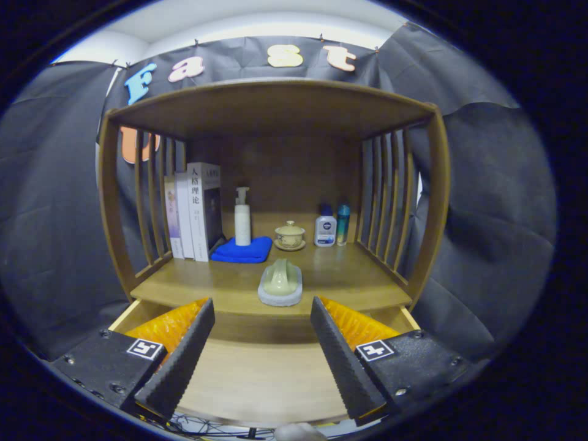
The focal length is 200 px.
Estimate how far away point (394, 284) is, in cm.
33.2
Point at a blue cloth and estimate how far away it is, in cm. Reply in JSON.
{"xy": [230, 253], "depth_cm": 49.1}
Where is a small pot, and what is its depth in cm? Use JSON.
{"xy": [288, 233], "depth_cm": 52.8}
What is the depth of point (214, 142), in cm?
54.0
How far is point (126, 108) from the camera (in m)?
0.21
